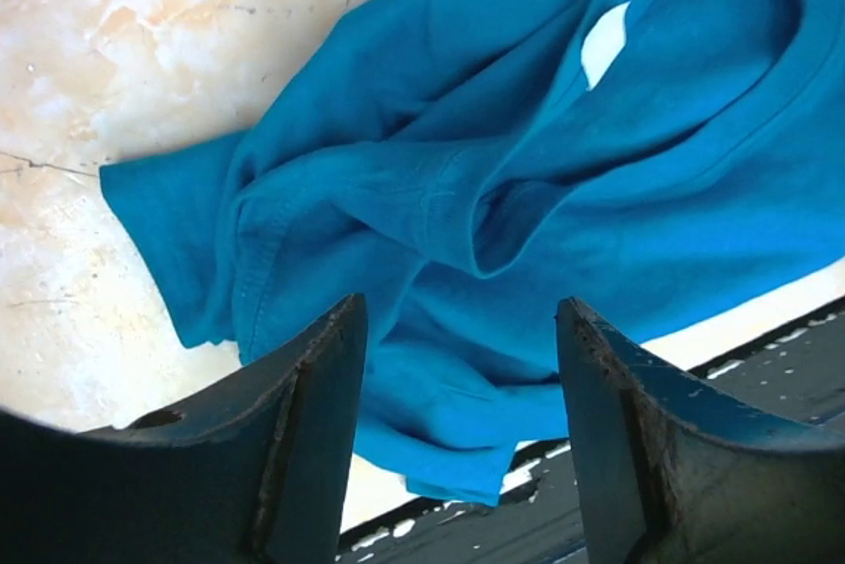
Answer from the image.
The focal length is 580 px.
> Still short of the t-shirt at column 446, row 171 after the jaws advance 1 inch straight ahead? Reply YES or NO.
YES
> Lateral offset, tool tip to the t-shirt?
Approximately 0.2 inches left.
